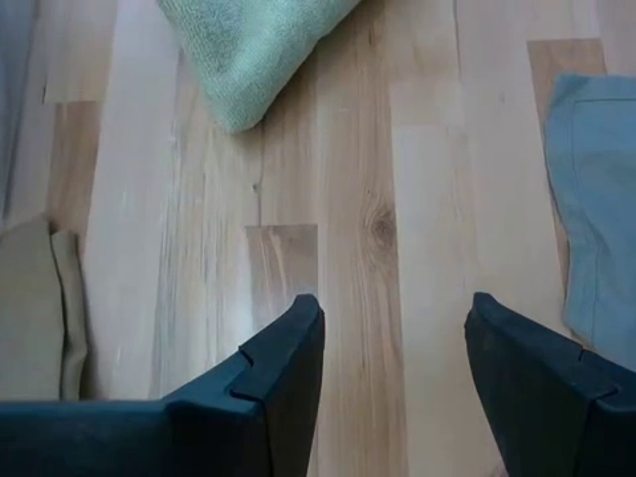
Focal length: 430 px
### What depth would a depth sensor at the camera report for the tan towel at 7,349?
21.1 cm.

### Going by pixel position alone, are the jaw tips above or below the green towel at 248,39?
Below.

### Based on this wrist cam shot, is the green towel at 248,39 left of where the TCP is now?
Yep.

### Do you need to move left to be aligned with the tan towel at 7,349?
Yep.

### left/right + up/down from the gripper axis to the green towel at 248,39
6.8 cm left; 8.1 cm up.

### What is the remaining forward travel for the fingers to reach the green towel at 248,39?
16.1 cm.

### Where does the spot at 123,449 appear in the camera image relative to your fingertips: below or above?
Below.

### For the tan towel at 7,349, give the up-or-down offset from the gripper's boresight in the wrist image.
6.6 cm down.

